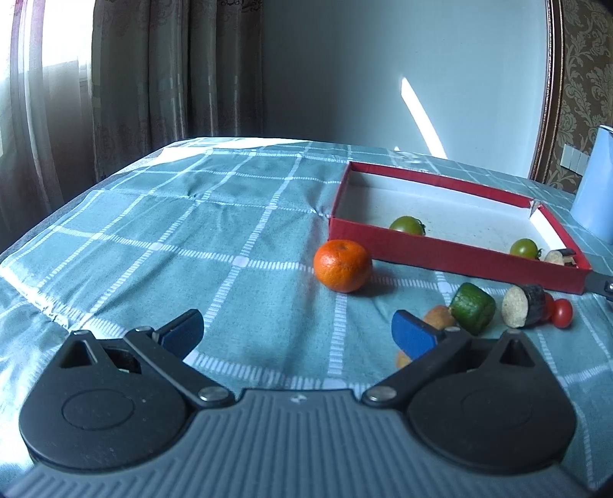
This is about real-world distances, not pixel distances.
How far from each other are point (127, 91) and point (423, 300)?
3.022ft

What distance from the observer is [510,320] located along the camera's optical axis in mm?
178

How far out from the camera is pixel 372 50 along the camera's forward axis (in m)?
0.94

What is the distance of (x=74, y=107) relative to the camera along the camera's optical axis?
0.54m

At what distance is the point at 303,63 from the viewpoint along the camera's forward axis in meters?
1.07

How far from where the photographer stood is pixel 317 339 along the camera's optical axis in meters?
0.18

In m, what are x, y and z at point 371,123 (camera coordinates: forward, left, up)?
(1.101, -0.305, 0.499)

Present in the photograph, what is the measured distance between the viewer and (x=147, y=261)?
23.4cm

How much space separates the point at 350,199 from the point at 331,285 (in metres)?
0.18

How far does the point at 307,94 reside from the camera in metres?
1.15

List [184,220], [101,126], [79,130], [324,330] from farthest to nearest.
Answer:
[101,126] → [79,130] → [184,220] → [324,330]

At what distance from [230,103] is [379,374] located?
3.959 ft

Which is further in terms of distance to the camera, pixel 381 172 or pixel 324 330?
pixel 381 172

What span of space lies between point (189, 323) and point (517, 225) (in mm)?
430

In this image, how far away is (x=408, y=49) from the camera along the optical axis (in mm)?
874

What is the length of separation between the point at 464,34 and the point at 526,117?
0.41 meters

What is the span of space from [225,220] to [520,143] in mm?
1156

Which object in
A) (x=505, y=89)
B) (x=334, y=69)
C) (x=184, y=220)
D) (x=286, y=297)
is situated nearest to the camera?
(x=286, y=297)

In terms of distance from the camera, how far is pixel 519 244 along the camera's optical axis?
0.773 ft

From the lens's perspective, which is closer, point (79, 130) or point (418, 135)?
point (79, 130)

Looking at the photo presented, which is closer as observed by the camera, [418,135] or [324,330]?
[324,330]

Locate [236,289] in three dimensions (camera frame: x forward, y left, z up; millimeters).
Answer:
(214, 48, -36)

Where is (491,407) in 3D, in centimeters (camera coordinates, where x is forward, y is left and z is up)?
(4.4, -4.3, -3.6)
